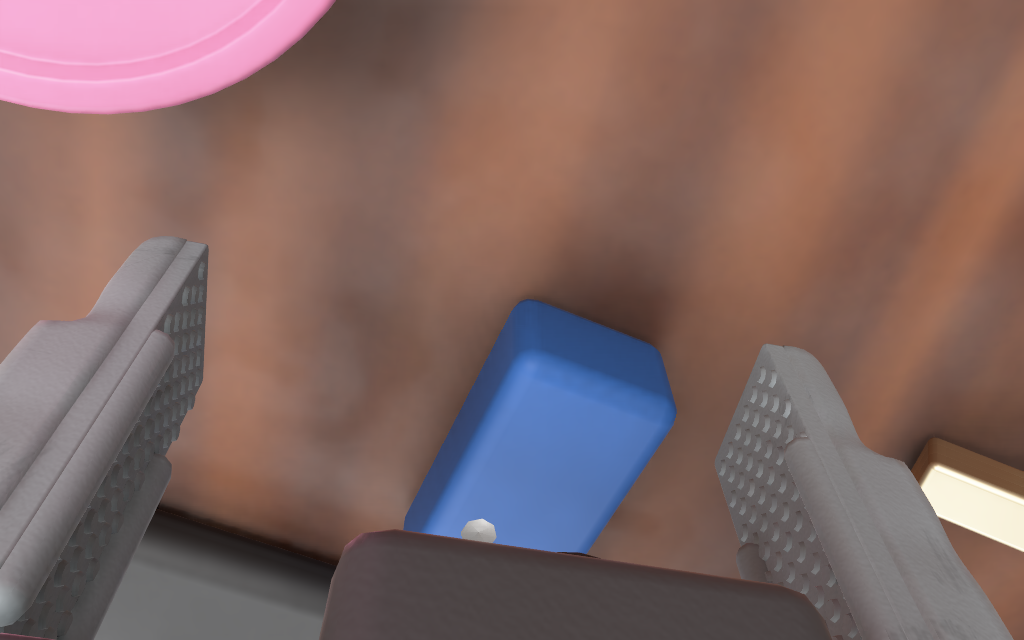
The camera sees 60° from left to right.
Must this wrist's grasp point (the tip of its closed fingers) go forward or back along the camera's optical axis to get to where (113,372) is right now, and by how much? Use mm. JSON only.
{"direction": "back", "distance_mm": 46}

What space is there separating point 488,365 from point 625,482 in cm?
4.2

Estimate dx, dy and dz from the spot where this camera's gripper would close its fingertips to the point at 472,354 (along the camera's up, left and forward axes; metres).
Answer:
(-0.001, 0.004, 0.063)

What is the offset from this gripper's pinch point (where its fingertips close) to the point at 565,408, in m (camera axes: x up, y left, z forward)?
(-0.012, -0.017, 0.035)

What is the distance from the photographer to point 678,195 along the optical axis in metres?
0.200

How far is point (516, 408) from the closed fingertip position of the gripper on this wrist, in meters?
0.037

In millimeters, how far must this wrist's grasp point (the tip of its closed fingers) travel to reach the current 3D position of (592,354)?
47

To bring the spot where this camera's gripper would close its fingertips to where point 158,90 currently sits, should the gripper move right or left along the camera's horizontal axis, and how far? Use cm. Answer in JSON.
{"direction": "left", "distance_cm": 4.4}

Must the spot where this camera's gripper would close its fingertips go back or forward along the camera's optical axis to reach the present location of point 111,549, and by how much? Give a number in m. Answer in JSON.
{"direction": "back", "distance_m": 0.041}

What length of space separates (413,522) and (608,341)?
7.0cm

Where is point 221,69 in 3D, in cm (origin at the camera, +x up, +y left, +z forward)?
(3.5, 4.1, 12.5)

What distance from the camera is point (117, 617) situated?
0.793ft

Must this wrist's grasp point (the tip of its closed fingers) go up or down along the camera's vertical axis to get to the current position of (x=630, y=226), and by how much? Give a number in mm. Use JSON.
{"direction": "up", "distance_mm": 29}

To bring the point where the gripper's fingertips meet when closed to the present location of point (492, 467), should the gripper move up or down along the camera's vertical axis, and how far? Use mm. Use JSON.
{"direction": "down", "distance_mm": 26}

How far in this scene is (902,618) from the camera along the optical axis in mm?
104

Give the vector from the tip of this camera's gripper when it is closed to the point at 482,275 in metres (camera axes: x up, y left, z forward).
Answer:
(0.018, 0.001, 0.052)

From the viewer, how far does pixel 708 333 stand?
0.219m

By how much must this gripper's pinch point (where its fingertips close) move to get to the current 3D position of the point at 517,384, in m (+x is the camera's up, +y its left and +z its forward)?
(-0.007, -0.007, 0.032)

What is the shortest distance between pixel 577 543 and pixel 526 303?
5.9cm

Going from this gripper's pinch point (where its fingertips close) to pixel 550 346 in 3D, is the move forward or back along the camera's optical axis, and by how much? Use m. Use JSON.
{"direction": "forward", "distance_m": 0.035}
